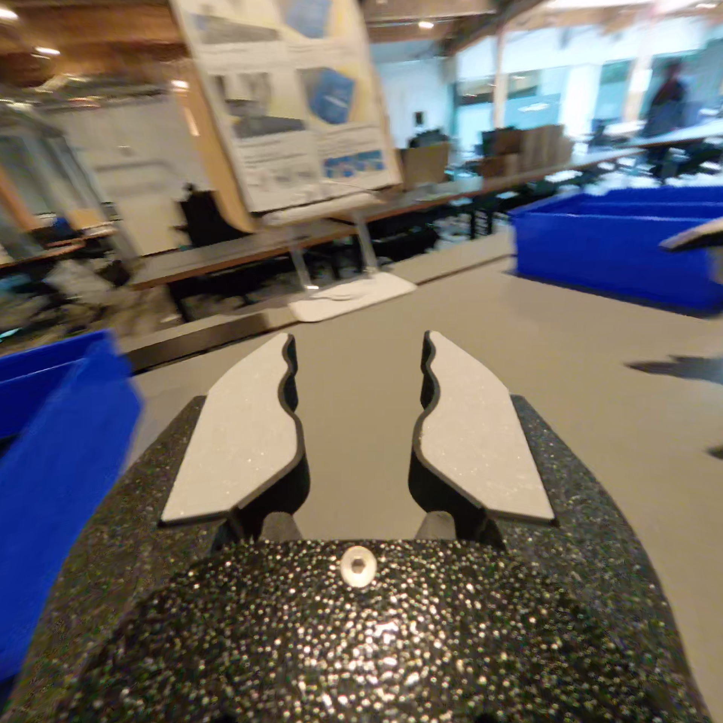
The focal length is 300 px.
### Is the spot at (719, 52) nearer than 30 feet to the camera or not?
yes

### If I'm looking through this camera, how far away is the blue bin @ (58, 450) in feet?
Measured from the camera, the blue bin @ (58, 450) is 0.7 feet away.

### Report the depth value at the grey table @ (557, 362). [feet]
Seen from the camera, the grey table @ (557, 362) lies at a depth of 1.1 feet.

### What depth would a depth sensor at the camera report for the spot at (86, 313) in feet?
Relative to the camera, the spot at (86, 313) sits at a depth of 12.4 feet.

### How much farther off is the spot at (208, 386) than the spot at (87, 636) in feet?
Relative to the spot at (87, 636), the spot at (208, 386) is further back by 1.2 feet.

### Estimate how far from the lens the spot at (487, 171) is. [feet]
The z-distance from the camera to the spot at (487, 171) is 8.1 feet.

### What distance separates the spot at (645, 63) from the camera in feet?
The camera's distance to the spot at (645, 63) comes out to 15.9 feet.

